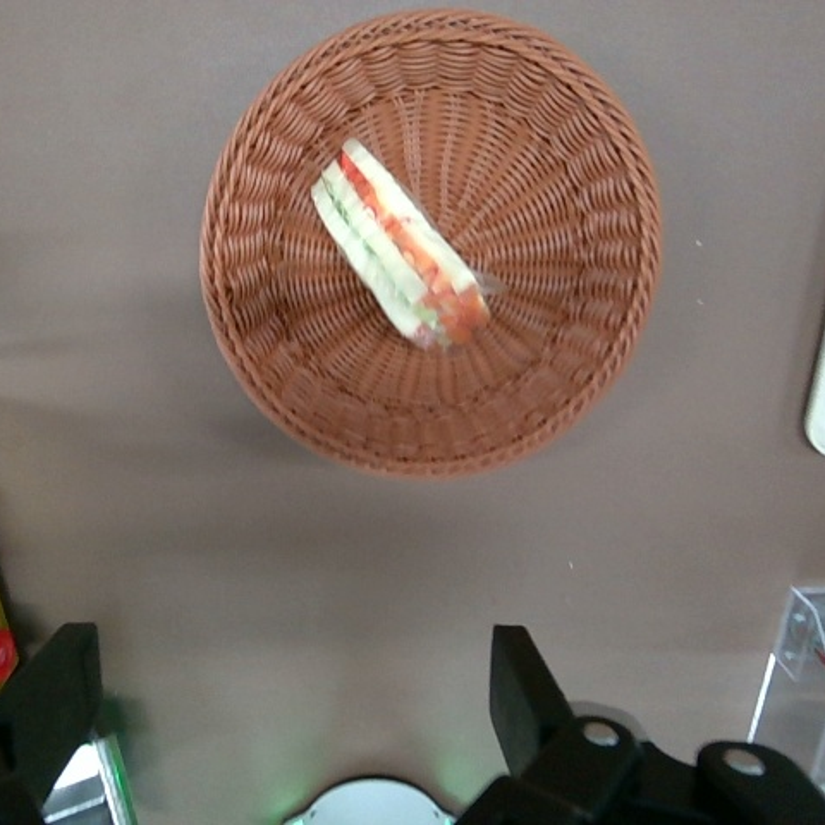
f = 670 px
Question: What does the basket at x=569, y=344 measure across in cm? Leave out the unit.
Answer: 28.7

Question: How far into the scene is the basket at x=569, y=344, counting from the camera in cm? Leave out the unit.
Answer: 47.0

